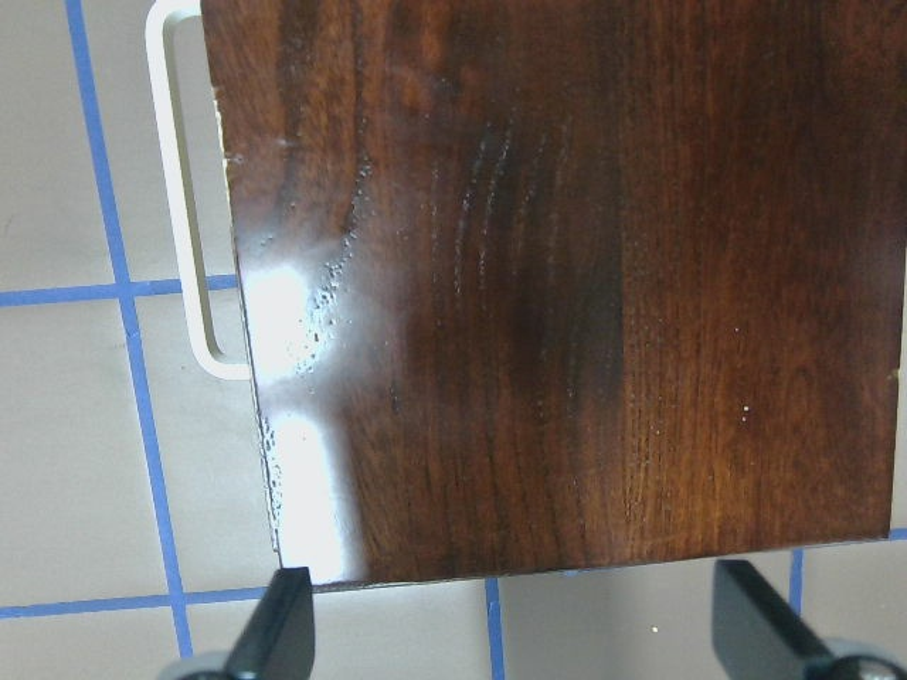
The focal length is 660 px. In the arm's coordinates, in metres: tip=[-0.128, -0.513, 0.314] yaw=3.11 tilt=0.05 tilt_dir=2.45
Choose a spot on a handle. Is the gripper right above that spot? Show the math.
Handle: pixel (180, 184)
Spot straight below the gripper: (479, 447)
Error right in the image ≈ -0.127 m
Error up in the image ≈ 0.110 m
Image right, in the arm's axes = (cos(yaw), sin(yaw)) = (cos(3.11), sin(3.11)) = (-1.000, 0.032)
Image up, in the arm's axes = (-sin(yaw), cos(yaw)) = (-0.032, -1.000)
Move = error right · image right + error up · image up = -0.127 · (-1.000, 0.032) + 0.110 · (-0.032, -1.000) = (0.123, -0.114) m
New position = tip + move = (-0.128, -0.513) + (0.123, -0.114) = (-0.005, -0.627) m
Distance to move = √(0.123² + (-0.114)²) = 0.168 m
Lined up (within 0.02 m)? 0.168 ≥ 0.02, so no
